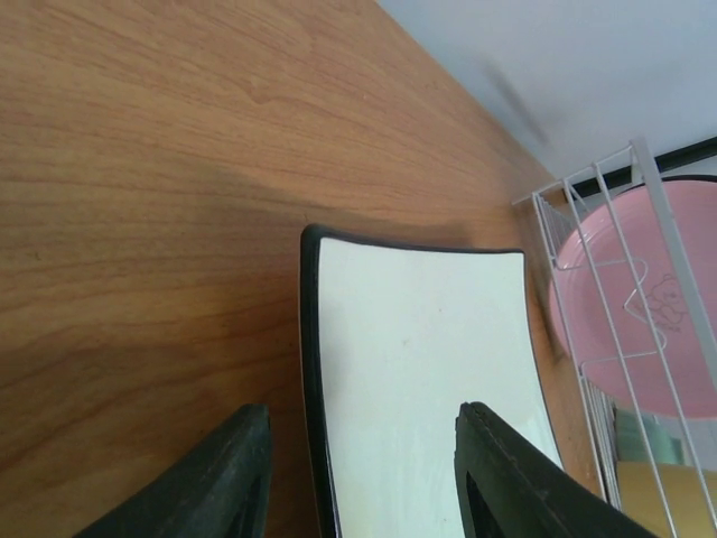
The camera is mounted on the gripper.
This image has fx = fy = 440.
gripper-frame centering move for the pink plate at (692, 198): right 28 centimeters and down 3 centimeters
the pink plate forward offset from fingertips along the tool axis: 29 centimeters
